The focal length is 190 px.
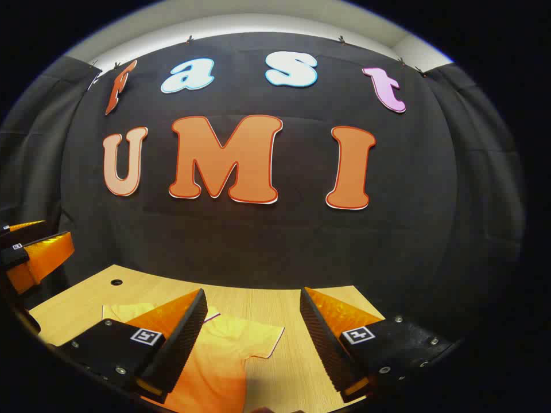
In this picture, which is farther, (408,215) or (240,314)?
(408,215)

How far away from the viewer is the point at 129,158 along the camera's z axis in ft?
1.607

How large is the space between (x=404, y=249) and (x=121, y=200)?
1.147m

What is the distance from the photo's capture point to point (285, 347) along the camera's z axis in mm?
314

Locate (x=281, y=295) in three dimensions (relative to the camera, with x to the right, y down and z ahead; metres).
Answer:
(0.030, 0.352, 0.579)

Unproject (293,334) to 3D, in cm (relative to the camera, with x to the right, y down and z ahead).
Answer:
(6.0, 37.0, 36.9)

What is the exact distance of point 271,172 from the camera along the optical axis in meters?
0.526

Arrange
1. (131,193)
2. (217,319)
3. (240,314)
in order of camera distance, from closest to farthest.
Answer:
(217,319)
(240,314)
(131,193)

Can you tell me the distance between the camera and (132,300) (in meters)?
0.380

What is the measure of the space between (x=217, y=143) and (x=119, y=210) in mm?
491

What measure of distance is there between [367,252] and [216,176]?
1.954ft

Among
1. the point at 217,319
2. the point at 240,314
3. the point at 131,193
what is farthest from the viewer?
the point at 131,193

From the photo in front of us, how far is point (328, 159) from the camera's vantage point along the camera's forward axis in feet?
1.727

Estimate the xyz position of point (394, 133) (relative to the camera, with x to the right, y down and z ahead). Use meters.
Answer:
(0.441, -0.298, 0.520)

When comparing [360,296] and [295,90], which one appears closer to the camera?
[295,90]

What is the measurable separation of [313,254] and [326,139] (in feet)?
1.373

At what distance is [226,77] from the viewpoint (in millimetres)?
465

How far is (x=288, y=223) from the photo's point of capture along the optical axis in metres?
0.563

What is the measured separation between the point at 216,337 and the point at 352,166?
2.131ft

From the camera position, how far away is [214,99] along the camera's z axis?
1.561 ft

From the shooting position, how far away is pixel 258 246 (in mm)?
576

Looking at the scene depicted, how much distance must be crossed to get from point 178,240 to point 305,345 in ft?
1.771
